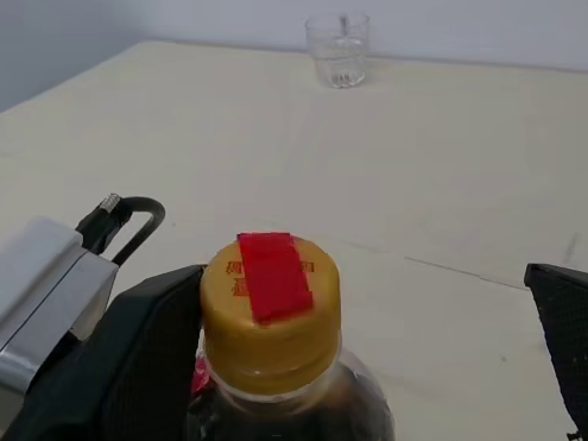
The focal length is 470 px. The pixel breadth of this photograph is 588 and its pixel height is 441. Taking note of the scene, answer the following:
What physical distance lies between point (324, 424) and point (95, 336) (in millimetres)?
59

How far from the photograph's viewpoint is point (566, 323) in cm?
8.4

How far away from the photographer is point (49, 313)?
0.116 metres

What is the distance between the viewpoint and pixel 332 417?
10.7 centimetres

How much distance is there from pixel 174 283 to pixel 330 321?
0.029m

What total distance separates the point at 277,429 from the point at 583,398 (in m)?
0.060

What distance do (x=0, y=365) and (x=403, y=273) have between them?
30.0 centimetres

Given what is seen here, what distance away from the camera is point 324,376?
9.6cm

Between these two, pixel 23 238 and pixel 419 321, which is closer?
pixel 23 238

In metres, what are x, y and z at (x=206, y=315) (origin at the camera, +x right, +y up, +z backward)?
(-0.016, -0.018, -0.088)

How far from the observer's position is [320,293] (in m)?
0.088

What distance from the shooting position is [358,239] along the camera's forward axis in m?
0.405

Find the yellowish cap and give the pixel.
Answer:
(271,320)

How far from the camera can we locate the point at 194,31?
85.8cm

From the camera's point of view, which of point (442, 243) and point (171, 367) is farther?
point (442, 243)

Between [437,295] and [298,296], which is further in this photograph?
[437,295]

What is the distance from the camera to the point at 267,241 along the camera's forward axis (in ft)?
0.318

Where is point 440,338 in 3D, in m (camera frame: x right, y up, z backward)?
(0.100, -0.080, -0.314)
